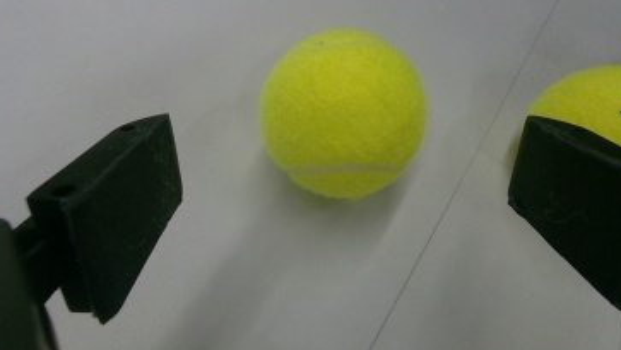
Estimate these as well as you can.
Can you tell me whether the spot at <289, 265> or the spot at <199, 75> is closer to the camera?
A) the spot at <289, 265> B) the spot at <199, 75>
A
For the spot at <24, 236> and the spot at <368, 231>, which is farther from the camera?
A) the spot at <368, 231> B) the spot at <24, 236>
A
What's the depth to the spot at <327, 135>?
A) 1.6 inches B) 4.8 inches C) 2.8 inches D) 8.1 inches
B
Estimate the distance from the camera to the spot at <105, 219>.
A) 1.3 inches B) 2.7 inches C) 5.6 inches
B
Would the spot at <38, 183> be more than 9 inches from the camera in this shot?
A) No B) Yes
A
I'd like to know the distance between the spot at <368, 231> and the spot at <327, 135>.
A) 2.4 inches B) 4.1 inches
A
